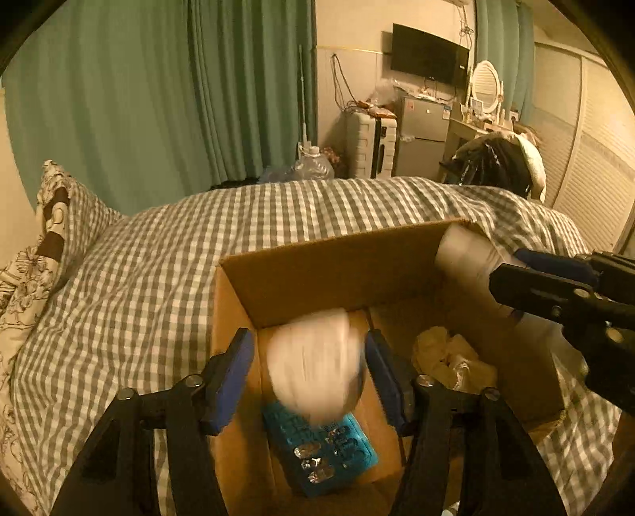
**Question:** What's the range from the camera to the spot at pixel [270, 454] (millimetres)?
**Answer:** ~170 mm

**Question:** Does the spot at pixel [220, 311] lie farther from the camera than the spot at pixel [202, 379]? Yes or no?
**Answer:** yes

**Question:** Give the depth of the spot at pixel [139, 407] relative to the camera. Answer in millimetres.
**Answer:** ~57 mm

